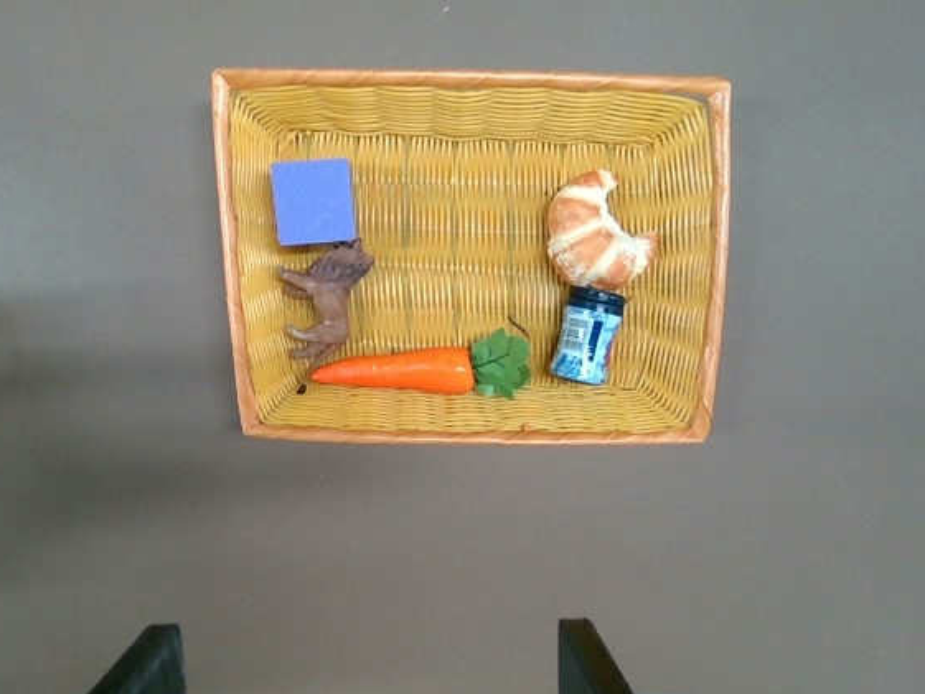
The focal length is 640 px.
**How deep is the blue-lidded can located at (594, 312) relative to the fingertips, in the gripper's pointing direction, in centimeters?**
Roughly 37.5 cm.

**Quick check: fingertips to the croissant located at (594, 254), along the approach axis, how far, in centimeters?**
36.9 cm from the fingertips.

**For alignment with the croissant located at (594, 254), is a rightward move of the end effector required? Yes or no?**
Yes

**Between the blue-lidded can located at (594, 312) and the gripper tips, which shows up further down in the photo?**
The gripper tips are further down in the photo.

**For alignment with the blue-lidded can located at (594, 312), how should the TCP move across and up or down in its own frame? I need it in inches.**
It's 6.4 in right and 3.5 in up.

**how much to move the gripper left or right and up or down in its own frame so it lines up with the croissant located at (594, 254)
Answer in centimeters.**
You'd move 15.9 cm right and 13.4 cm up.

